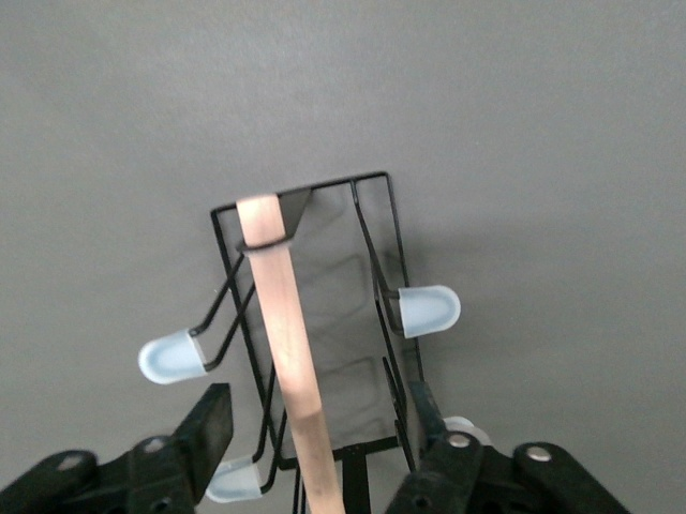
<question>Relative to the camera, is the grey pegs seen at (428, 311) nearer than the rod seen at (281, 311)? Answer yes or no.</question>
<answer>no</answer>
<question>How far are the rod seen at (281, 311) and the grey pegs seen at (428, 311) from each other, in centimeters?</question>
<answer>6.1 cm</answer>
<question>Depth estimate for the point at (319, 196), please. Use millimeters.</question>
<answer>304 mm</answer>
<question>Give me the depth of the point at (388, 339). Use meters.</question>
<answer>0.331 m</answer>
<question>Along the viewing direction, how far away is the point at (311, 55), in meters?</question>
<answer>0.282 m</answer>
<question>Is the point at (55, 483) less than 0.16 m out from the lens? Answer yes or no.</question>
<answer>yes</answer>
